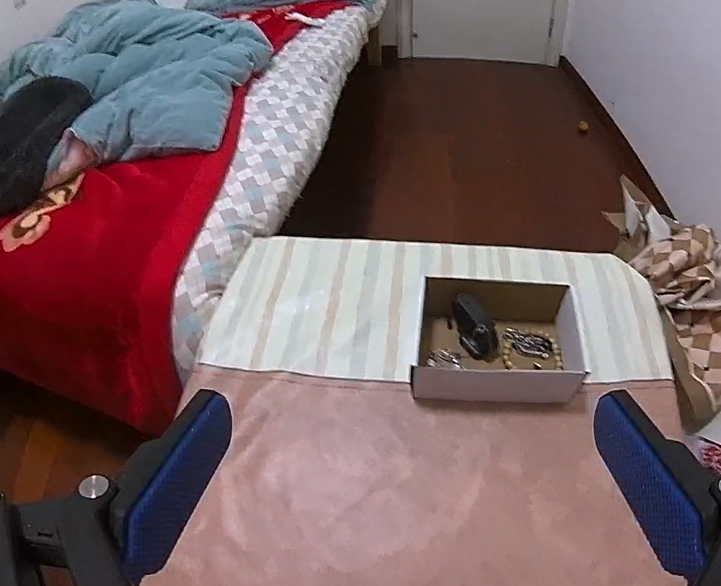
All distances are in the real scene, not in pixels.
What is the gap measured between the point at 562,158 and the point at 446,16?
114.3cm

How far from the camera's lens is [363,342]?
0.520 metres

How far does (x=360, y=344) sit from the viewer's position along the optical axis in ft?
1.700

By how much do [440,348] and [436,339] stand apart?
13 millimetres

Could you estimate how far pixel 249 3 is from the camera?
1.580 meters

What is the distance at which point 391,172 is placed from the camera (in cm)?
148.8

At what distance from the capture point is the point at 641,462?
0.260 ft

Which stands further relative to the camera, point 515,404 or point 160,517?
point 515,404

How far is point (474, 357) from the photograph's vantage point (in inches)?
19.31

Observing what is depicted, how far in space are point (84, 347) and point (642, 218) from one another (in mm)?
1205

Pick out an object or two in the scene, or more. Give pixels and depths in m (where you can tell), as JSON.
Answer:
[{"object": "black watch", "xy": [471, 326], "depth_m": 0.482}, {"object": "red blanket", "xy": [67, 251], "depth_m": 0.581}, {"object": "striped cloth", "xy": [334, 302], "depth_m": 0.562}, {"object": "dark chain", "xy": [531, 344]}, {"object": "pink cloth", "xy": [407, 523], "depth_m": 0.380}, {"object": "open cardboard box", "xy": [495, 388], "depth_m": 0.426}]

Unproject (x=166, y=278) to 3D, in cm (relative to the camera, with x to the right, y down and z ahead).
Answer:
(-25.7, -1.6, 54.4)

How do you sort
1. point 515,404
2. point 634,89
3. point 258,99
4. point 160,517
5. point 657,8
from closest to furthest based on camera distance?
point 160,517 < point 515,404 < point 258,99 < point 657,8 < point 634,89

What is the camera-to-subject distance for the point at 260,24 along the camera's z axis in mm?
1322

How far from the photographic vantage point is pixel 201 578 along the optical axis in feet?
1.138

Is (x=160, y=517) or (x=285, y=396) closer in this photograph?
(x=160, y=517)

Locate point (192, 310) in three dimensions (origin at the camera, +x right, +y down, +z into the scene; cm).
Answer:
(-22.1, 2.5, 55.2)

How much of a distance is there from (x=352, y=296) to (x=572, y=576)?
416 mm
